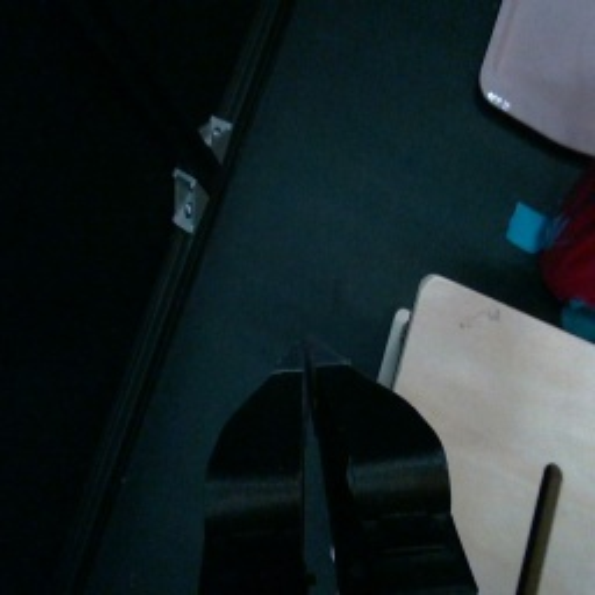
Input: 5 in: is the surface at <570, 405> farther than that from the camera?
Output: Yes.
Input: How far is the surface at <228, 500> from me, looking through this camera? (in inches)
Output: 2.8 in.
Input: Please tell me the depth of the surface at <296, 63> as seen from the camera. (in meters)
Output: It's about 0.307 m away.
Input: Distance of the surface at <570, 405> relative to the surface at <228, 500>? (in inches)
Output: 6.5 in
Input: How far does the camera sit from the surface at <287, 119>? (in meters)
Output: It's roughly 0.304 m from the lens.
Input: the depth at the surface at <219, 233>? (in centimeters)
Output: It's about 30.5 cm away.
